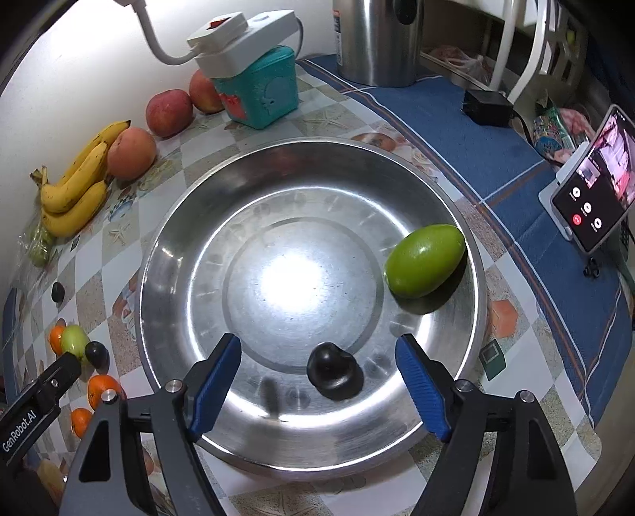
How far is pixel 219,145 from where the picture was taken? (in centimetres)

It's about 23.1 centimetres away.

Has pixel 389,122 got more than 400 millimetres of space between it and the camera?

No

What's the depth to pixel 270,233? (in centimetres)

I'd estimate 18.1 centimetres.

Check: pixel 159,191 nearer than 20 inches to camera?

Yes

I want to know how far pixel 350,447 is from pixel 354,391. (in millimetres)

They're about 36 millimetres apart.

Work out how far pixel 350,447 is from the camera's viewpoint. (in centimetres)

Its depth is about 10.8 centimetres.

